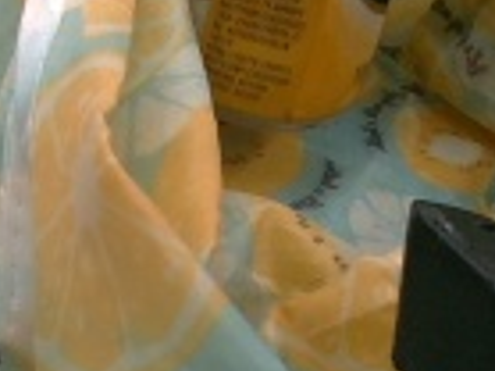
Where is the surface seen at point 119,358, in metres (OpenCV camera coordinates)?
(-0.016, 0.022, 0.095)

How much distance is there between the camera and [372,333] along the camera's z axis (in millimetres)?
107

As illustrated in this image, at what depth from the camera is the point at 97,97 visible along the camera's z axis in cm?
9.2

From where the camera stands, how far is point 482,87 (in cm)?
26.8

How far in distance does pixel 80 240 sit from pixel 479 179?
192 mm

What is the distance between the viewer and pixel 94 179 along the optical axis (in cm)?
8.5

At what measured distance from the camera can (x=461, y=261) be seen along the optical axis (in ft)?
0.29

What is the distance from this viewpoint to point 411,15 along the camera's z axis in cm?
27.7

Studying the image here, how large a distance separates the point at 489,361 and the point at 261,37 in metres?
0.12

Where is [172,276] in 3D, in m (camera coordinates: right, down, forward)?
(-0.008, 0.010, 0.084)

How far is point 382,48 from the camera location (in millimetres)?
283

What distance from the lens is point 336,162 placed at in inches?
9.76

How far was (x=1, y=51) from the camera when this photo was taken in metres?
0.14

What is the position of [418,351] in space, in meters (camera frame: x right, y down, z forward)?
(0.020, 0.020, 0.096)

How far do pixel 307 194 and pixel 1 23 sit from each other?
120mm

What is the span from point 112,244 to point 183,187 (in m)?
0.04
